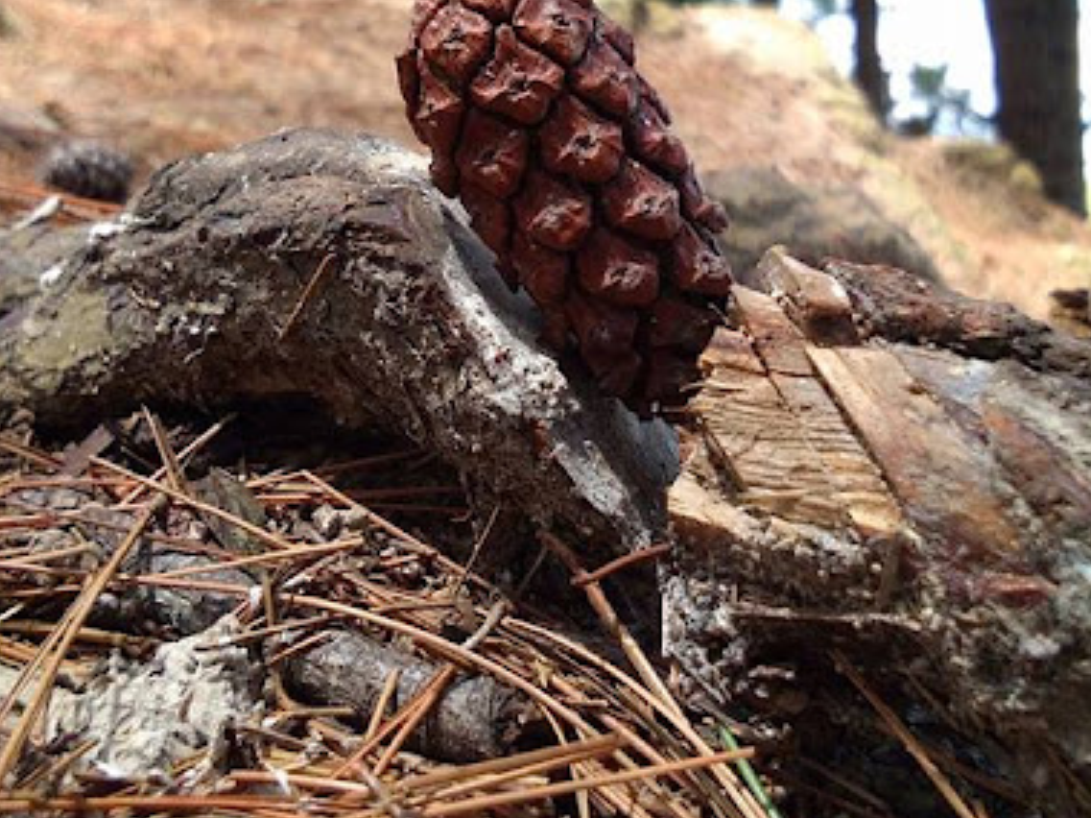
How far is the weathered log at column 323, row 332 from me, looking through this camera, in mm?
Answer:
310 mm
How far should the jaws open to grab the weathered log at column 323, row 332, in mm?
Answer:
52 mm
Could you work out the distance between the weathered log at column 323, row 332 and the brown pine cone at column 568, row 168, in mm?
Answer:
63 mm
